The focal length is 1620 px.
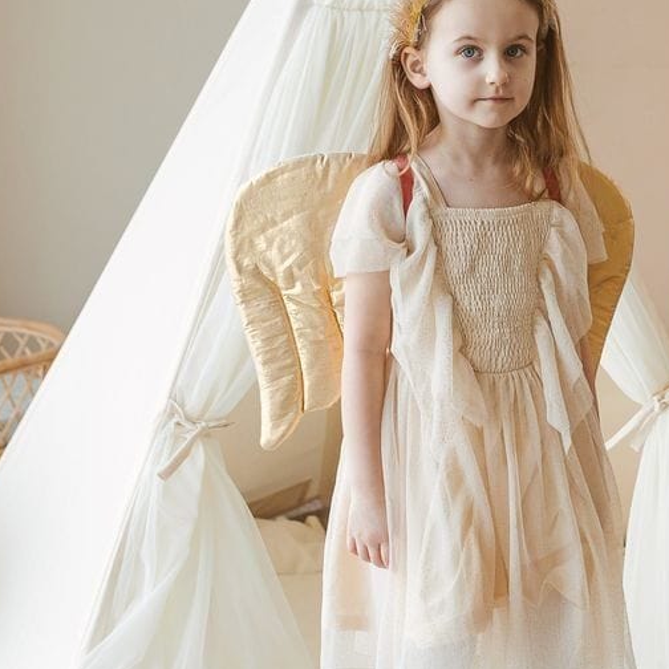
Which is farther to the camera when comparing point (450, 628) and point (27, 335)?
point (27, 335)

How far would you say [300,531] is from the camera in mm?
3270

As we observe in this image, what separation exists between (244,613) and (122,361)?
48 centimetres

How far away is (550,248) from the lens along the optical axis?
198cm

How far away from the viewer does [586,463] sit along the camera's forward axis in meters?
2.04

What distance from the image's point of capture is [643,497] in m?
2.51

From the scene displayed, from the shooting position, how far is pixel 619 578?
205cm

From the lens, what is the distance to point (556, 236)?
1.98m

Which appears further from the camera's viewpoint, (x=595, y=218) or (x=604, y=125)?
(x=604, y=125)

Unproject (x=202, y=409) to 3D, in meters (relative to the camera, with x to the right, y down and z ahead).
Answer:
(-0.19, 0.11, 2.41)

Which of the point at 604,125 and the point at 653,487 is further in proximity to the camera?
the point at 604,125

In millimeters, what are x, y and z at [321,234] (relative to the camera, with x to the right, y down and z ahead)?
(-16, -132, 2126)

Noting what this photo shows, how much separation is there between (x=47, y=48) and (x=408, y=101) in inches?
78.3

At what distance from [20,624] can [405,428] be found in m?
0.98

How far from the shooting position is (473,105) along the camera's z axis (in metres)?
1.91

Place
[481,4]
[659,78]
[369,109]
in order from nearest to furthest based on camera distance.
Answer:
1. [481,4]
2. [369,109]
3. [659,78]

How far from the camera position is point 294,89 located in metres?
2.40

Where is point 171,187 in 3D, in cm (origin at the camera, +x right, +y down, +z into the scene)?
(-27, -24, 268)

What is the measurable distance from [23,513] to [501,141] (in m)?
1.23

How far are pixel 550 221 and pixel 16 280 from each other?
222 cm

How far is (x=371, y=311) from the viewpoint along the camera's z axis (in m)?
1.96

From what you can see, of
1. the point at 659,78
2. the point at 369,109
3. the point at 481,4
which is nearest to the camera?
the point at 481,4

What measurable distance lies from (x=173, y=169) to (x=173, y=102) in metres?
1.18
